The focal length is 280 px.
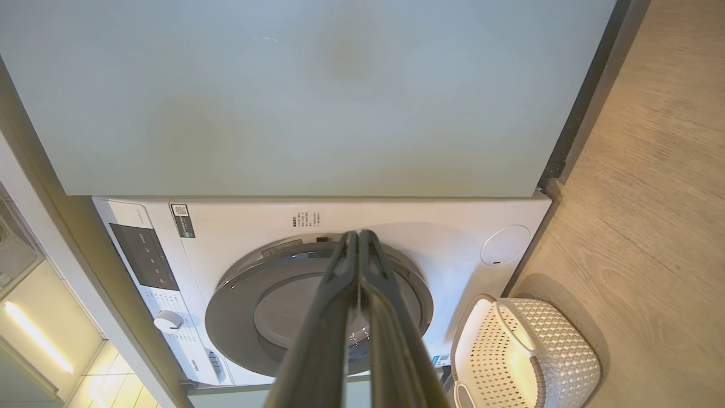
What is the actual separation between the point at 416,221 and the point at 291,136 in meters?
0.263

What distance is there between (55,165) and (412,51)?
1.632 feet

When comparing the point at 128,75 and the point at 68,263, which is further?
the point at 68,263

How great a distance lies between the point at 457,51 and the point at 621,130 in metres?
0.317

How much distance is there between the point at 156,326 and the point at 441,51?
0.727 metres

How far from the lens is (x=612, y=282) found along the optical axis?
44.0 centimetres

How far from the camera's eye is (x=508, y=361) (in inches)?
26.29

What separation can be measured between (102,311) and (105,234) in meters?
0.177

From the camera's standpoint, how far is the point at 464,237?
1.787ft

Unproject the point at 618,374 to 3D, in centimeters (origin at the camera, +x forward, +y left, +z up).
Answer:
(41.9, -42.5, -27.8)

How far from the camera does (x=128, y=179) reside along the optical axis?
0.378 meters

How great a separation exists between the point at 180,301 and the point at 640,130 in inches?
33.17

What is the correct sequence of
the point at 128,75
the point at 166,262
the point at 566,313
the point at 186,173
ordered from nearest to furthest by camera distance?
the point at 128,75 < the point at 186,173 < the point at 166,262 < the point at 566,313

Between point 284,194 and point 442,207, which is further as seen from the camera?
point 442,207

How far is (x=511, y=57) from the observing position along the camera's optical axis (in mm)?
377

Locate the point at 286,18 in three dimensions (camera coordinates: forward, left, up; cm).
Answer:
(31.8, 8.4, 21.7)

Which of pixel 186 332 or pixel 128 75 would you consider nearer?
pixel 128 75

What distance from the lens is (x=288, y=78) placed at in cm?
35.1

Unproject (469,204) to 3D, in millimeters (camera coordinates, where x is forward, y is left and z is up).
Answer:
(501, -203, -1)

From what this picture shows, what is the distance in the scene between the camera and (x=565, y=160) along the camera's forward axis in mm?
514

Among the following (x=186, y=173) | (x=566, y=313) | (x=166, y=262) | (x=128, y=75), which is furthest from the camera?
(x=566, y=313)

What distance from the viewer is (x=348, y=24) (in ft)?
1.083

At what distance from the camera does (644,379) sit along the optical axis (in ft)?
1.251
